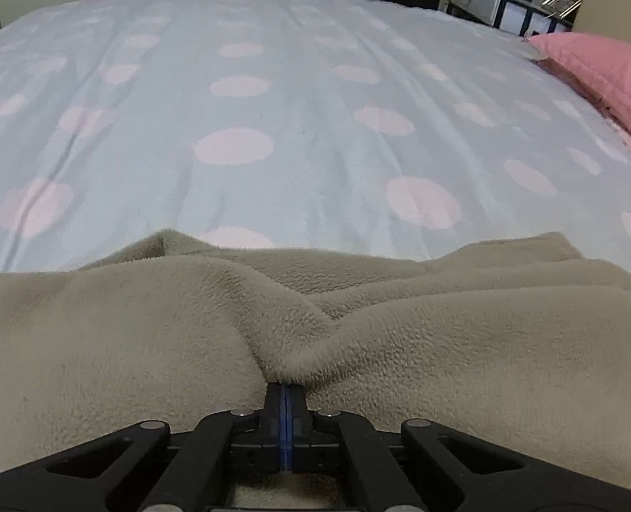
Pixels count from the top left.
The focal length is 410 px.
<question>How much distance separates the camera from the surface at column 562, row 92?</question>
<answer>The depth is 30.4 in.</answer>
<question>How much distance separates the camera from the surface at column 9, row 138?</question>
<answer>The depth is 13.6 in.</answer>
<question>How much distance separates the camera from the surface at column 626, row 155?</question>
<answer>The depth is 23.8 in.</answer>
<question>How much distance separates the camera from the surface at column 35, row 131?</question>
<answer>The depth is 14.1 in.</answer>
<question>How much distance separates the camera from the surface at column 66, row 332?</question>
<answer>The depth is 5.8 in.</answer>
